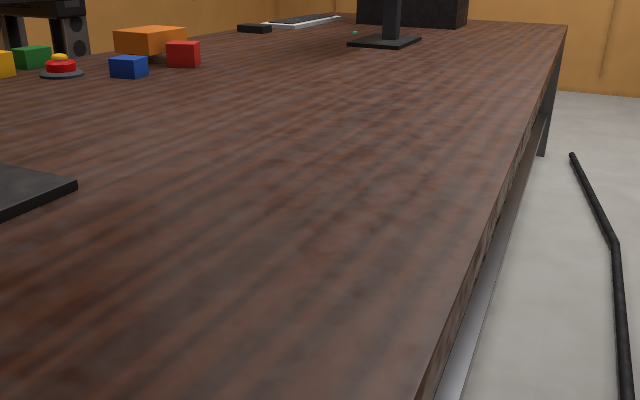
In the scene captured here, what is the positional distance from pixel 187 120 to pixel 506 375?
3.704ft

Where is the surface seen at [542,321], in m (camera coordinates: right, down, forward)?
(0.731, 0.399, 1.865)

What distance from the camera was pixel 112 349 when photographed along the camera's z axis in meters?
0.50

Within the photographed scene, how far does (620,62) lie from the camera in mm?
5021

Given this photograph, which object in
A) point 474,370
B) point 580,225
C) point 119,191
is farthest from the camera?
point 580,225

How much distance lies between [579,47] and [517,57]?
3.50 meters

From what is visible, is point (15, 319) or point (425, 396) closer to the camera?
point (425, 396)

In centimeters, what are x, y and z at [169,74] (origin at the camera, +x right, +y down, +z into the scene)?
(-44.8, -37.4, 169.2)

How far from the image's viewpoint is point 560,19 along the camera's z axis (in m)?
5.09

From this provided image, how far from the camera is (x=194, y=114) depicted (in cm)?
126.3

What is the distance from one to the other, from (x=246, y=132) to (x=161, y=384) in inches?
28.92

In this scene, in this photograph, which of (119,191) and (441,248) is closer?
(441,248)

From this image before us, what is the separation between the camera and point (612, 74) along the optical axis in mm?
5079

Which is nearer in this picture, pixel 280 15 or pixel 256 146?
pixel 256 146

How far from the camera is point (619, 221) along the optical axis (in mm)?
2606

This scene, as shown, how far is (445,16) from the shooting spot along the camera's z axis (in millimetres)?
2944

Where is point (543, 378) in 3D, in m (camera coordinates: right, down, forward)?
(0.633, 0.505, 1.608)

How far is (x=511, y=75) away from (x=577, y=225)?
1.09m

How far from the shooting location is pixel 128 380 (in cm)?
46.5

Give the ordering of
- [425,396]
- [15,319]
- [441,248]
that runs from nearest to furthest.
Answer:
[425,396] → [15,319] → [441,248]

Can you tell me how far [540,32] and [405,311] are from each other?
8.999ft

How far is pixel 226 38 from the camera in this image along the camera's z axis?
248.2cm

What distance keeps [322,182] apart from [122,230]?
312mm
